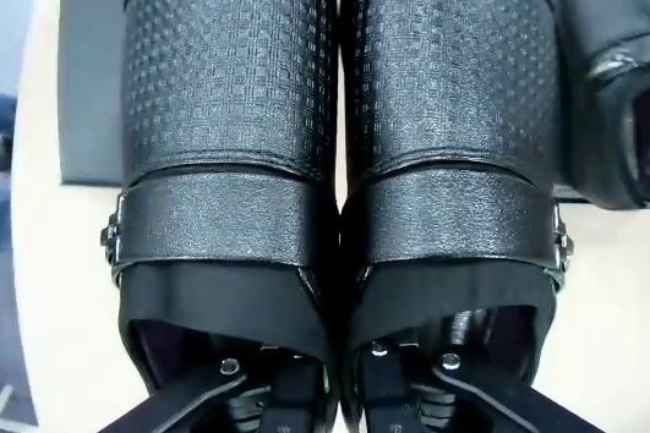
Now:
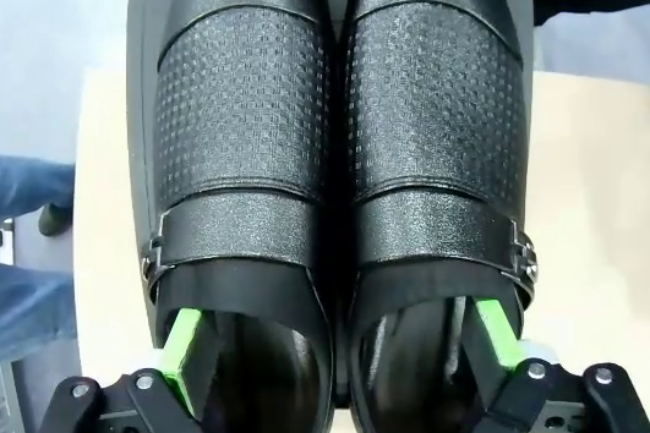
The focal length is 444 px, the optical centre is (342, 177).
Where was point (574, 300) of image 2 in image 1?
hidden
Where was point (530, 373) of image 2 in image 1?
on the gripper
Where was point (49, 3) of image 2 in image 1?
out of view
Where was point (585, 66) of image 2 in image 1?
hidden
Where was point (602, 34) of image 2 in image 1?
out of view
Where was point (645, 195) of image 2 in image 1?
hidden
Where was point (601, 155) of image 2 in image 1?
hidden
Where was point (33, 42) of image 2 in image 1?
out of view
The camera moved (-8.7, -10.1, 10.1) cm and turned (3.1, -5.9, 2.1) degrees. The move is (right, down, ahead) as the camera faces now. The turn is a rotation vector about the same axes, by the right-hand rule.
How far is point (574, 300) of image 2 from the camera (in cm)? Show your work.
In image 1: hidden, so can't triangulate
Depth by eye ~ 31.5 cm
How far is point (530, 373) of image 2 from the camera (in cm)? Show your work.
In image 1: it moves with the camera, so can't triangulate
Depth by eye ~ 9.1 cm
